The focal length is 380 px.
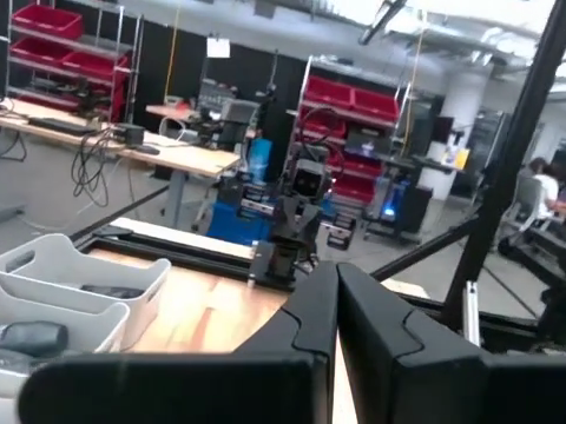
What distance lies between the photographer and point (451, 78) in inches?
163.17

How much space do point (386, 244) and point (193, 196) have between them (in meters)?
1.86

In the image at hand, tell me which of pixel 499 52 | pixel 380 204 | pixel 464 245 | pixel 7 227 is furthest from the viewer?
pixel 499 52

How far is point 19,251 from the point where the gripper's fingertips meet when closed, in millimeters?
566

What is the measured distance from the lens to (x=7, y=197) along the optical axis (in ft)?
9.97

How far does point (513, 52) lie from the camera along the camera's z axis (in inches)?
159.66

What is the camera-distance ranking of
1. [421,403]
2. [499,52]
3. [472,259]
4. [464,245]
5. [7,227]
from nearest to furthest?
[421,403]
[472,259]
[464,245]
[7,227]
[499,52]

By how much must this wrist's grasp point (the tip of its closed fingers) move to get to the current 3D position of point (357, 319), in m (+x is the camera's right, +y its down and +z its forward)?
(0.000, 0.002, -0.031)

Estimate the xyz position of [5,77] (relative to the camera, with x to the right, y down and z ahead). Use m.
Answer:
(-2.952, -1.438, 4.206)

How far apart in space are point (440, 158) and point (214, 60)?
264.2 cm

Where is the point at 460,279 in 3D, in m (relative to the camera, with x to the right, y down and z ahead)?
(0.354, 0.135, 0.739)

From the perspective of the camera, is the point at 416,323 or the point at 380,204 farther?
the point at 380,204

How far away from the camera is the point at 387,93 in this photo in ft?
13.62

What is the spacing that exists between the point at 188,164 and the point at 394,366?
2.02 meters

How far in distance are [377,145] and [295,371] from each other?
3782 millimetres

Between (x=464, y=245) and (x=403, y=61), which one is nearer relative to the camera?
(x=464, y=245)

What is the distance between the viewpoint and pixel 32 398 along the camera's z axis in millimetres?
37

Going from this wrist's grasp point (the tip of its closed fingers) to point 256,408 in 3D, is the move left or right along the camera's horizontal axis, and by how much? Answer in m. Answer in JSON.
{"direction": "left", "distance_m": 0.018}

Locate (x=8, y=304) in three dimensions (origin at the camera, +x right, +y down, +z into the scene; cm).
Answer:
(-32.5, 11.0, 46.5)

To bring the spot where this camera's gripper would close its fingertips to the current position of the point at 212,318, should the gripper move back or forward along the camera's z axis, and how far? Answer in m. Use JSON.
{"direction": "forward", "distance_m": 0.509}

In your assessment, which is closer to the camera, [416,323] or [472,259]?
[416,323]

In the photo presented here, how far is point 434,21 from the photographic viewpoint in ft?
13.43

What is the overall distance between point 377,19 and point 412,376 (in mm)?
4760

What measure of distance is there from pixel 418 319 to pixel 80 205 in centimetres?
354.8

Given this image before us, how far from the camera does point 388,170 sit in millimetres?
3692

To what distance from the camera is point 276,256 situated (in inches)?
29.72

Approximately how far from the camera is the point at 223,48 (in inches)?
166.51
